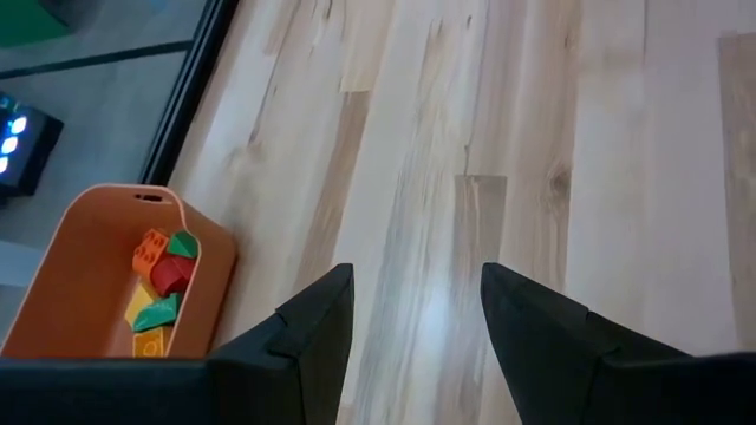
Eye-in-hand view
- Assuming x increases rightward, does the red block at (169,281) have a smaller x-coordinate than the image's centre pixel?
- Yes.
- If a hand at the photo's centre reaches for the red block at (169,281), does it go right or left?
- Left.
